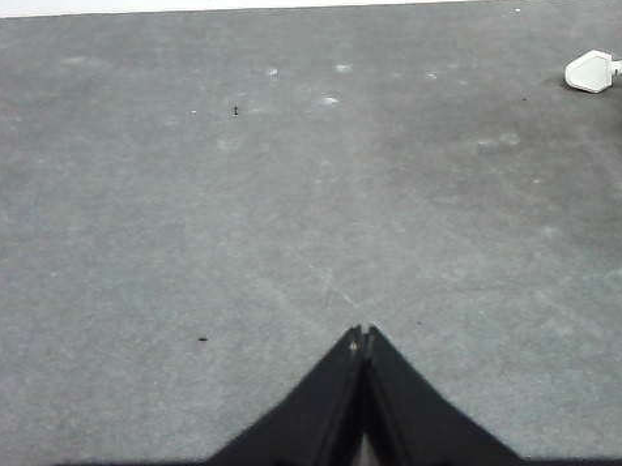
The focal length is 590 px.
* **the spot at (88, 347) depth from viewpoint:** 272 millimeters
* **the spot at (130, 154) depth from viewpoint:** 411 millimeters
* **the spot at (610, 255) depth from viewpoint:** 305 millimeters
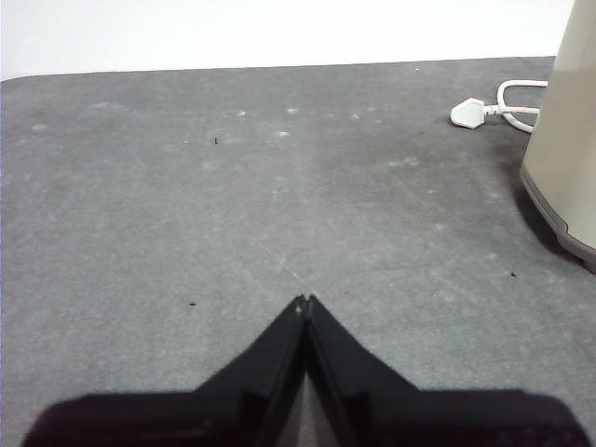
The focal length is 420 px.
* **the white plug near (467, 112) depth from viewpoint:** 492 millimeters
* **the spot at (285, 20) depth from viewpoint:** 634 millimeters
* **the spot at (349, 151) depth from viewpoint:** 440 millimeters
